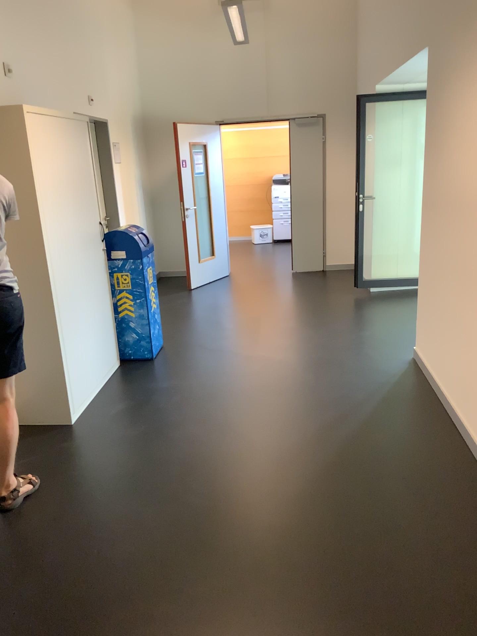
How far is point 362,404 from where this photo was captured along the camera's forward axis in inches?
132

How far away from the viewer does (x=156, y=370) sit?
4.15 meters

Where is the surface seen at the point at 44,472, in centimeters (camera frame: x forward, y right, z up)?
(281, -104, -83)

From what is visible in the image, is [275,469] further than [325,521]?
Yes

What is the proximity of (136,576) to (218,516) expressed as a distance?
0.46 metres

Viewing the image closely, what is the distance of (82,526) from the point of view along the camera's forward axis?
2.38 meters

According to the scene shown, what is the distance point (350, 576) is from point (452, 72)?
8.63 feet

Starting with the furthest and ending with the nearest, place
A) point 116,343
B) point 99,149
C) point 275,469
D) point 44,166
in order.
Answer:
point 116,343 > point 99,149 > point 44,166 > point 275,469

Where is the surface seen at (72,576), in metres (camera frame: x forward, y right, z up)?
(2.09, -0.66, -1.03)

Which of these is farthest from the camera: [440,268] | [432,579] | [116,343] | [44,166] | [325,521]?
[116,343]

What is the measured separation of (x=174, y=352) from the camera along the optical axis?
448 centimetres

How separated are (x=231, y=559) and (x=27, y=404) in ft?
5.63

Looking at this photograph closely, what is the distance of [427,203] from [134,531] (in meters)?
2.57

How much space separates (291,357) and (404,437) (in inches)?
55.4

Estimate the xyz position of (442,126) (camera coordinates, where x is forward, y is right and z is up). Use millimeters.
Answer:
(3094, 1187, 1109)

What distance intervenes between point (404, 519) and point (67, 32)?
183 inches

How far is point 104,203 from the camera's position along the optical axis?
4.02m

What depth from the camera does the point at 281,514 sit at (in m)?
2.38

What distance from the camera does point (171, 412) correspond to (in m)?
3.42

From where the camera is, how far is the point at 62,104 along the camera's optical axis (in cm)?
443

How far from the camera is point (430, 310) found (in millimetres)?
3518

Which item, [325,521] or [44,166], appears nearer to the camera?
[325,521]
